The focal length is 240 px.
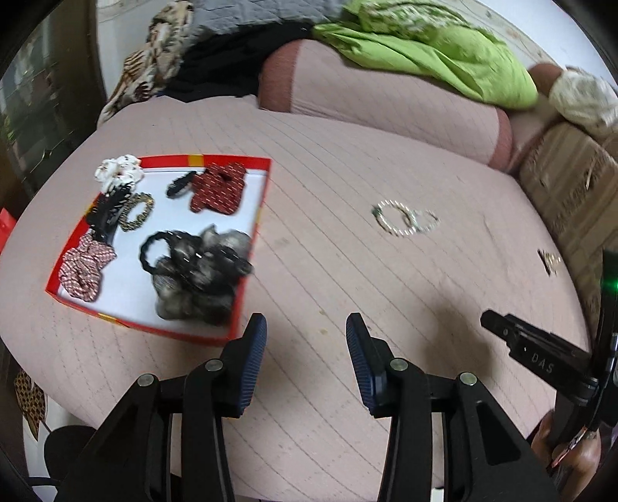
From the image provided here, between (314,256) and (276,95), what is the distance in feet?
1.64

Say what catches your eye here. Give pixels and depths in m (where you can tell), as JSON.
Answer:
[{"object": "green cloth", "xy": [444, 50]}, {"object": "red-rimmed box", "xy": [252, 230]}, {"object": "striped cushion", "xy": [572, 193]}, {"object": "pink bolster", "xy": [386, 100], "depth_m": 0.488}, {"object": "patterned fabric", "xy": [155, 70]}]

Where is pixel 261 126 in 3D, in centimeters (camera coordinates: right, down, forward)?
(-9.9, -28.6, 45.3)

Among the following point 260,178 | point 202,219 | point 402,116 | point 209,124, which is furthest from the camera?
point 402,116

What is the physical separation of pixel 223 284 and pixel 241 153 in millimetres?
287

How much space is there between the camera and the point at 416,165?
1.407ft

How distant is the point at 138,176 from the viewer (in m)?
0.29

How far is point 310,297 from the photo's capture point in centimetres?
23.5

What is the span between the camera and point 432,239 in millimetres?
311

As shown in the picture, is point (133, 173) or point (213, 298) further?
point (133, 173)

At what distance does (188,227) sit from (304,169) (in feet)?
0.67

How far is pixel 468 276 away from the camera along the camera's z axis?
278 millimetres

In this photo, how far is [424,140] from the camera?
54.4 centimetres

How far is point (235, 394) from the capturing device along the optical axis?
2.70 inches

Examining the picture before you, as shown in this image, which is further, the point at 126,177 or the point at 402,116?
the point at 402,116

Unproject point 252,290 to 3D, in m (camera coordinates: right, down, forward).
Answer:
(-0.054, 0.033, 0.230)

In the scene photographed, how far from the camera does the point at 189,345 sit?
18.5cm

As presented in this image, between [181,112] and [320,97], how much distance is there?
361 millimetres
